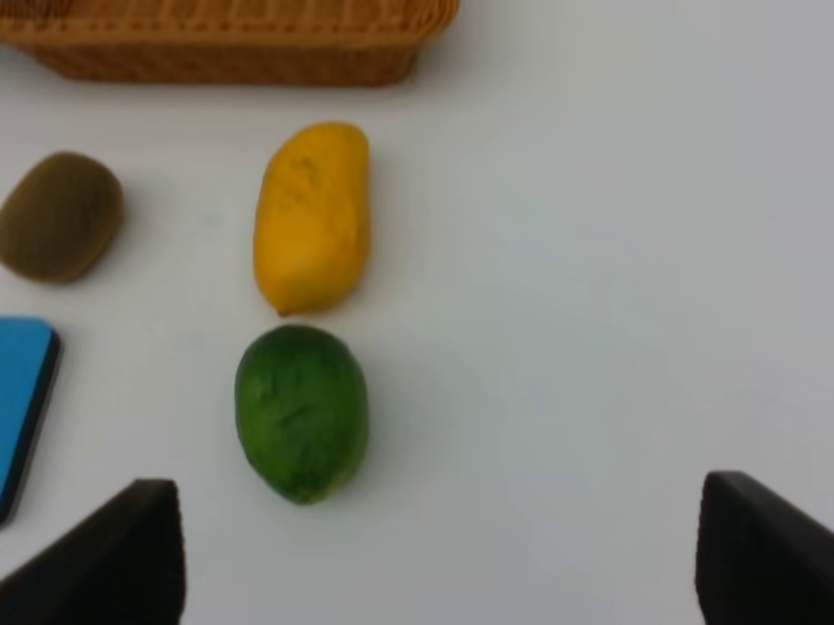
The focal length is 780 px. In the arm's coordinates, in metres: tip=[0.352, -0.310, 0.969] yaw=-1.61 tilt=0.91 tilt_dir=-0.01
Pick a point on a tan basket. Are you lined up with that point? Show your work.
Tan basket: at (262, 42)
Spot straight below the gripper: below the image
Gap right in the image ≈ -0.089 m
Gap up in the image ≈ 0.306 m
Image right, in the arm's axes = (cos(yaw), sin(yaw)) = (cos(-1.61), sin(-1.61)) = (-0.039, -0.999)
Image up, in the arm's axes = (-sin(yaw), cos(yaw)) = (0.999, -0.039)
Move = gap right × image right + gap up × image up = -0.089 × (-0.039, -0.999) + 0.306 × (0.999, -0.039) = (0.309, 0.077) m
New position = tip + move = (0.352, -0.310) + (0.309, 0.077) = (0.661, -0.233) m
Distance to move = √(0.309² + 0.077²) = 0.318 m
Lined up (within 0.02 m)? 0.318 ≥ 0.02, so no
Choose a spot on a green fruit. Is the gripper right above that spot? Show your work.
Green fruit: at (300, 387)
Spot straight below the gripper: below the image
Gap right in the image ≈ -0.057 m
Gap up in the image ≈ 0.104 m
Image right, in the arm's axes = (cos(yaw), sin(yaw)) = (cos(-1.61), sin(-1.61)) = (-0.039, -0.999)
Image up, in the arm's axes = (-sin(yaw), cos(yaw)) = (0.999, -0.039)
Move = gap right × image right + gap up × image up = -0.057 × (-0.039, -0.999) + 0.104 × (0.999, -0.039) = (0.106, 0.053) m
New position = tip + move = (0.352, -0.310) + (0.106, 0.053) = (0.458, -0.257) m
Distance to move = √(0.106² + 0.053²) = 0.119 m
Lined up (within 0.02 m)? 0.119 ≥ 0.02, so no
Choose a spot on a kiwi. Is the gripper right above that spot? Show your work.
Kiwi: at (61, 214)
Spot straight below the gripper: below the image
Gap right in the image ≈ -0.193 m
Gap up in the image ≈ 0.219 m
Image right, in the arm's axes = (cos(yaw), sin(yaw)) = (cos(-1.61), sin(-1.61)) = (-0.039, -0.999)
Image up, in the arm's axes = (-sin(yaw), cos(yaw)) = (0.999, -0.039)
Move = gap right × image right + gap up × image up = -0.193 × (-0.039, -0.999) + 0.219 × (0.999, -0.039) = (0.226, 0.184) m
New position = tip + move = (0.352, -0.310) + (0.226, 0.184) = (0.578, -0.126) m
Distance to move = √(0.226² + 0.184²) = 0.291 m
Lined up (within 0.02 m)? 0.291 ≥ 0.02, so no
